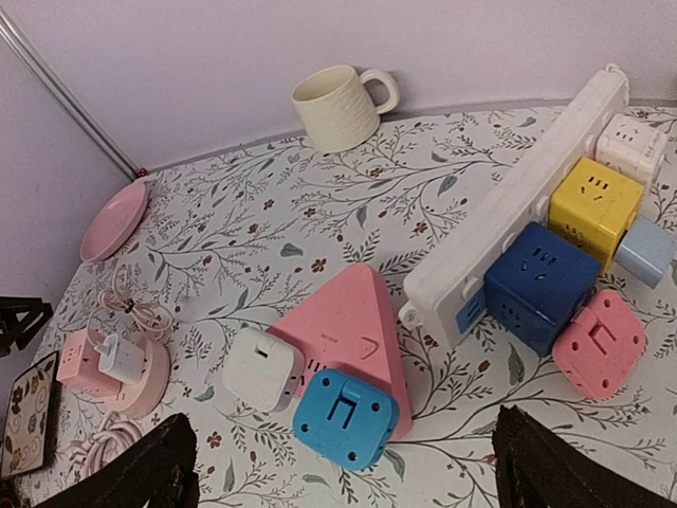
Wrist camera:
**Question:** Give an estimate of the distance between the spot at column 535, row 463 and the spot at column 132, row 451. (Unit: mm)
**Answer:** roughly 98 millimetres

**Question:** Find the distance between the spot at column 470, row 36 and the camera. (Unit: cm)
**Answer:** roughly 36.6 centimetres

